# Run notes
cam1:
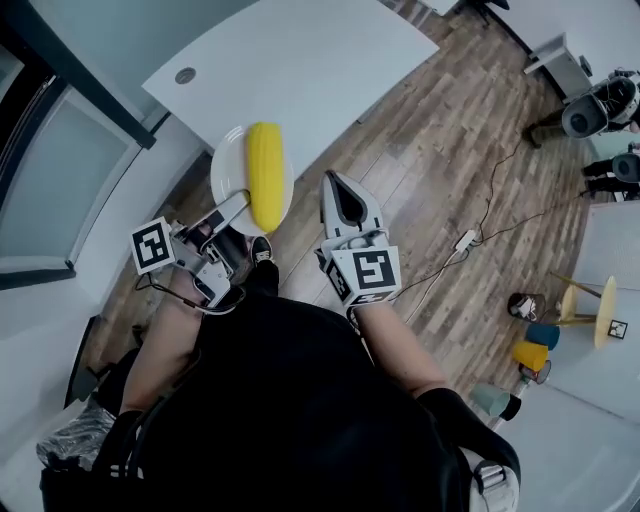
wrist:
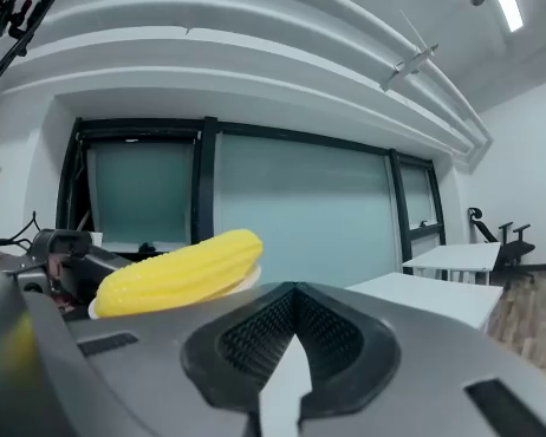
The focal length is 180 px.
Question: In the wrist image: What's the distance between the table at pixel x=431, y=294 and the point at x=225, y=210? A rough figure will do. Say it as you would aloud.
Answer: one hundred eleven centimetres

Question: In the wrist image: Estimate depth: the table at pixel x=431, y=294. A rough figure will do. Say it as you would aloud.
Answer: fifty-three centimetres

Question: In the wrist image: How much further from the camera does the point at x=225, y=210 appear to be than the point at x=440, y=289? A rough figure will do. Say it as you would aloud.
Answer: fifty-three centimetres

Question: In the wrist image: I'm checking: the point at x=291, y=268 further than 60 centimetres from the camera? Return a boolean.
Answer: true

